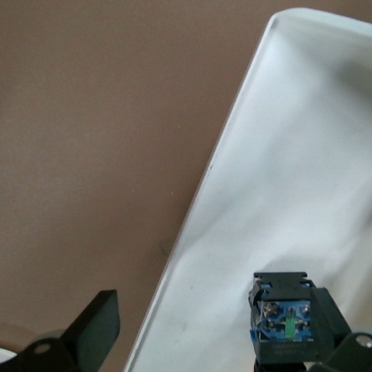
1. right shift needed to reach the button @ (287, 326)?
yes
